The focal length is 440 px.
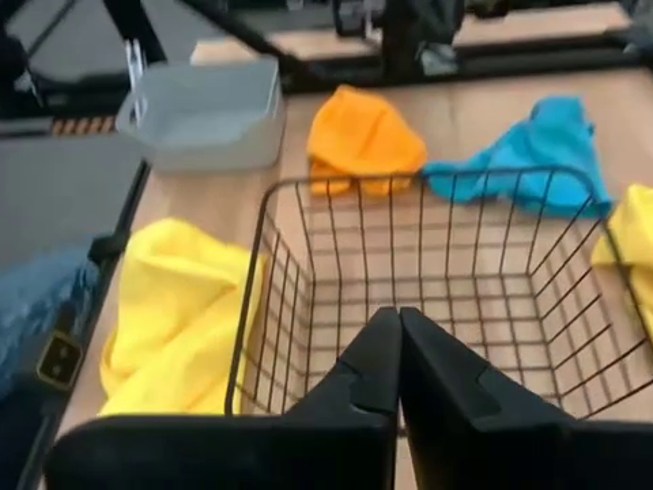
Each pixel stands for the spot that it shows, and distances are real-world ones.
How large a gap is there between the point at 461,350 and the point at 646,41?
75.4 cm

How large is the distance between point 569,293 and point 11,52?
2.623 feet

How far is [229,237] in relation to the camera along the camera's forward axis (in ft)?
1.738

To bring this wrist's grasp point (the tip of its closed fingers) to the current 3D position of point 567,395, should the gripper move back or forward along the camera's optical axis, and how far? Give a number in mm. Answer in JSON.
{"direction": "forward", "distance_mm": 261}

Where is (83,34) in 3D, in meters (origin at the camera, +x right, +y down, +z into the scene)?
(-1.422, -1.236, 2.700)

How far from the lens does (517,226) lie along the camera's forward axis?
0.479 m

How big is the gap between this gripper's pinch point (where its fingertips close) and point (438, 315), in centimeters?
34.1

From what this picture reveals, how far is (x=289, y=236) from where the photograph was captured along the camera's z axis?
51.7 cm

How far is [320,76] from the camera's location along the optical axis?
65.1 cm

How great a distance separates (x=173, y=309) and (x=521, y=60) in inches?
22.75

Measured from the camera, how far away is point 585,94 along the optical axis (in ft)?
1.924

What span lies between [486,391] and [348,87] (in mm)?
645

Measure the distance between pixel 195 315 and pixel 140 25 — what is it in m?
0.411

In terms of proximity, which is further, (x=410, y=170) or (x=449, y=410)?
(x=410, y=170)

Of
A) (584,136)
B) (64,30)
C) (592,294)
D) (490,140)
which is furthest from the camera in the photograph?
(64,30)

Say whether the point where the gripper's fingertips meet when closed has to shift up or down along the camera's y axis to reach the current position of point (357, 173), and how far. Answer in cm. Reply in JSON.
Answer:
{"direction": "up", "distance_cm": 10.2}

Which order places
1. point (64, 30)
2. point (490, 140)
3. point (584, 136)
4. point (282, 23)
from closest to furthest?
point (584, 136)
point (490, 140)
point (282, 23)
point (64, 30)

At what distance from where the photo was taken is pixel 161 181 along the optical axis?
603 mm

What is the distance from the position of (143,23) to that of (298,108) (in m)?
0.227

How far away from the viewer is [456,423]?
0.205ft

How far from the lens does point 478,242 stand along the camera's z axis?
0.474 metres

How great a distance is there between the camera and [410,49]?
0.616 metres

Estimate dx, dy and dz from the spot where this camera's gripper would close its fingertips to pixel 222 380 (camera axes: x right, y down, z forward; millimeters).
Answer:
(-114, 105, 305)

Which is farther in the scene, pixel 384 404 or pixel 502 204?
pixel 502 204

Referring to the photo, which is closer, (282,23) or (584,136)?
(584,136)

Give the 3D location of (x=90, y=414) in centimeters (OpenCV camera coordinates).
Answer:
(-21.9, 15.8, 42.7)

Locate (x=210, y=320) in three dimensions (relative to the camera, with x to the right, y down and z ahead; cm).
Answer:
(-10.7, 7.0, 41.9)
